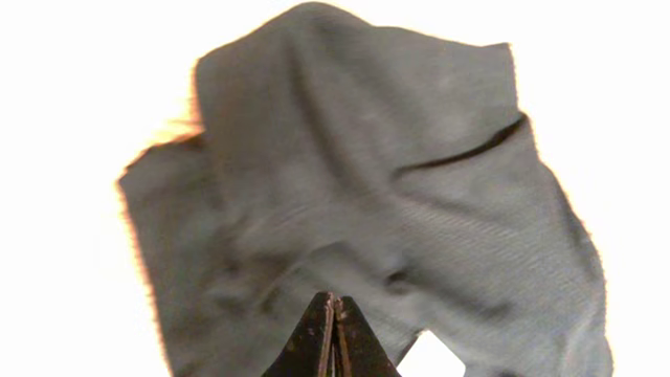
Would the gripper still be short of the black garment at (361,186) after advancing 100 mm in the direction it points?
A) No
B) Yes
A
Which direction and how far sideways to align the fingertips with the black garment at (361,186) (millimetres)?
12 mm to the right
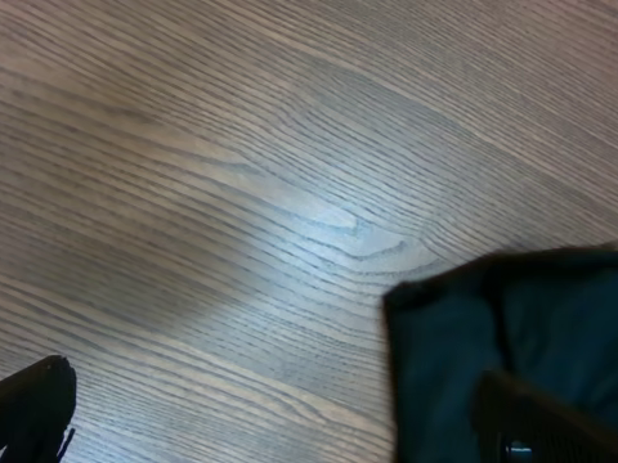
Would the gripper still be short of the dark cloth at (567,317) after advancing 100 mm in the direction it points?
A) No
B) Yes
B
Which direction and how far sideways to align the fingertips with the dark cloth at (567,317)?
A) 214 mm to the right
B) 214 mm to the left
A
